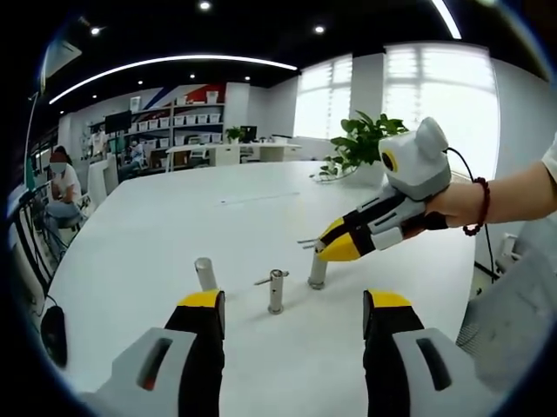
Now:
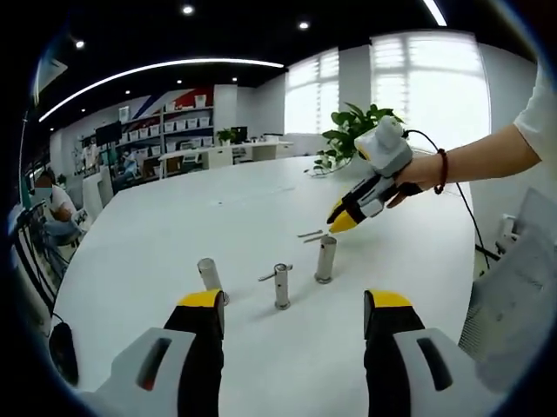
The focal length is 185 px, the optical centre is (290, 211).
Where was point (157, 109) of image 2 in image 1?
[169, 101]
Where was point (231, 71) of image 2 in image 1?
[245, 70]
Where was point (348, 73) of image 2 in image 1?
[361, 80]
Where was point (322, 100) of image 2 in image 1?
[333, 106]
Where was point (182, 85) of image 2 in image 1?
[194, 80]
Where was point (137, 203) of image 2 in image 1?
[141, 195]
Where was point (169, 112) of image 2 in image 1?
[180, 106]
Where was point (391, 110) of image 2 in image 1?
[400, 121]
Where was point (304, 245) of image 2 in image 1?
[303, 250]
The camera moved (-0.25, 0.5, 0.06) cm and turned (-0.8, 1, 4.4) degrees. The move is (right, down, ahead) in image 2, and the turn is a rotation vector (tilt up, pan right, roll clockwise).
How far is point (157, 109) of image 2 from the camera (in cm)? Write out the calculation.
Match in image 1: (169, 101)
Lens distortion: too large to triangulate
Depth by eye ≈ 359.7 cm
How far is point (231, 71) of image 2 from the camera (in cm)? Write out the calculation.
Match in image 1: (245, 70)
Lens distortion: too large to triangulate
Depth by eye ≈ 403.4 cm
